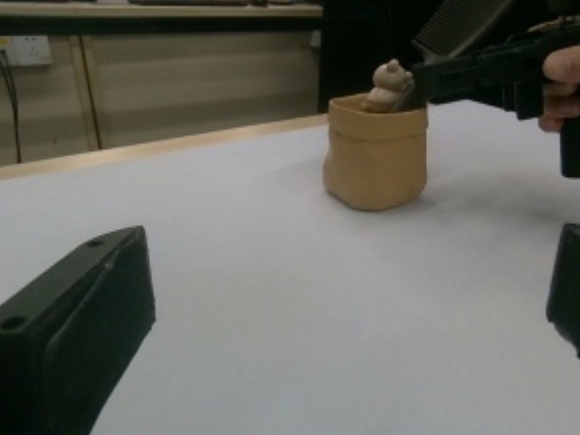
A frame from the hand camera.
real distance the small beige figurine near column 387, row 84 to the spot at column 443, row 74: 0.053 metres.
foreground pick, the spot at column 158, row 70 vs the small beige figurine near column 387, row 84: The small beige figurine near column 387, row 84.
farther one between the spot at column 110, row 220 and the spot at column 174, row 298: The spot at column 110, row 220.
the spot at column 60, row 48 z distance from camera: 1.294 metres.
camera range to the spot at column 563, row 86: 0.286 metres.
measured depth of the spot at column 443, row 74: 0.296 metres.
